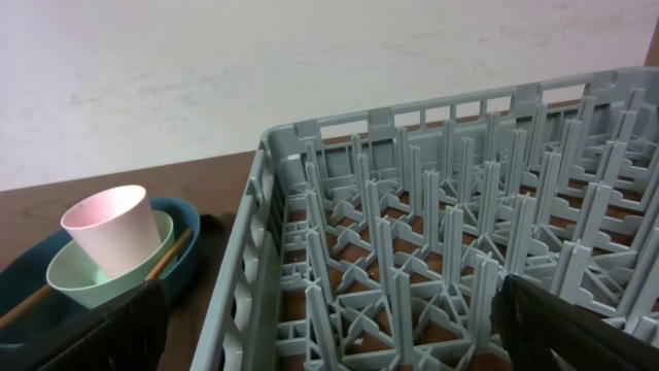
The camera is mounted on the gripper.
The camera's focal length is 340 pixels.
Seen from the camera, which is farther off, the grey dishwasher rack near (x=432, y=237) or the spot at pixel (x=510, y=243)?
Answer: the grey dishwasher rack near (x=432, y=237)
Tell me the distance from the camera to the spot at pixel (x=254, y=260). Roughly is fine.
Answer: approximately 27 cm
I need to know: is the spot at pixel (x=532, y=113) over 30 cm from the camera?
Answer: yes
